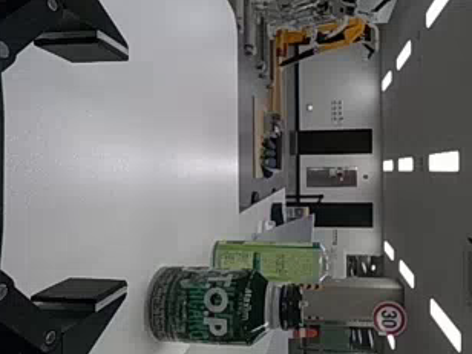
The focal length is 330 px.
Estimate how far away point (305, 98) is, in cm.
1143.2
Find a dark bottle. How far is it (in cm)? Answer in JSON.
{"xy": [213, 305], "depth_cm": 27.3}
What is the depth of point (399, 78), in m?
8.680
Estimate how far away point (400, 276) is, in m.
8.513
